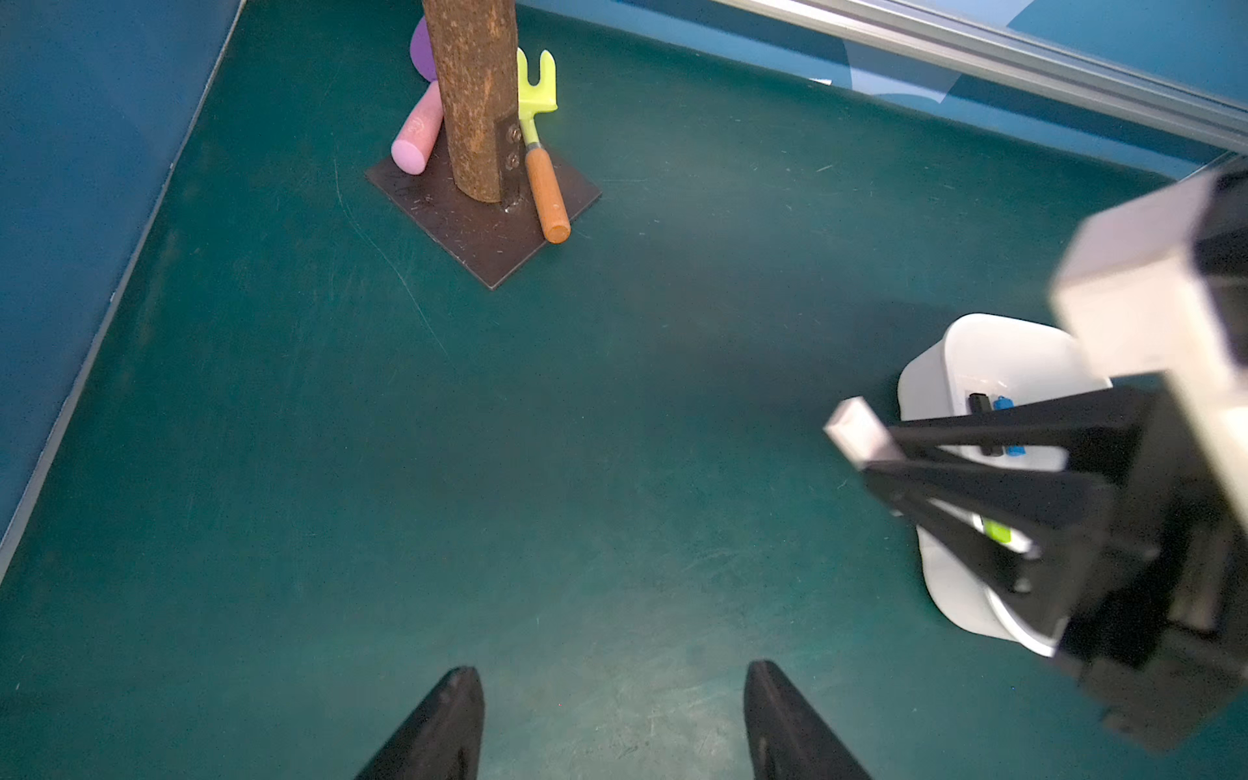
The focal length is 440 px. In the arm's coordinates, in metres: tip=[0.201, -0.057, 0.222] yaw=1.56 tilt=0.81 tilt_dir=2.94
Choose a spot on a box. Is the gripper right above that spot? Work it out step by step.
Box: at (939, 364)
Going straight down, the gripper lands at: (558, 590)
Offset right in the image ≈ 0.292 m
Offset up in the image ≈ 0.154 m
Image right, in the arm's axes = (cos(yaw), sin(yaw)) = (cos(1.56), sin(1.56)) = (0.011, 1.000)
Image up, in the arm's axes = (-sin(yaw), cos(yaw)) = (-1.000, 0.011)
Move = offset right × image right + offset up × image up = 0.292 × (0.011, 1.000) + 0.154 × (-1.000, 0.011) = (-0.151, 0.294) m
Goal = tip + move = (0.201, -0.057) + (-0.151, 0.294) = (0.050, 0.237) m
Distance to move = √((-0.151)² + 0.294²) = 0.331 m
Lined up (within 0.02 m)? 0.331 ≥ 0.02, so no
